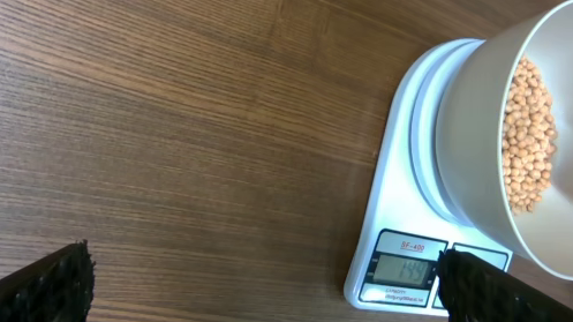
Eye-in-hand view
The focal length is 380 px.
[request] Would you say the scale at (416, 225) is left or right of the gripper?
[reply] right
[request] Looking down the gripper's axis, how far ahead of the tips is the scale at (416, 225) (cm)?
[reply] 14.4
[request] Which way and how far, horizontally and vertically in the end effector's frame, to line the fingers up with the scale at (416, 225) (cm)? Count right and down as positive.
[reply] 10.3, 10.6
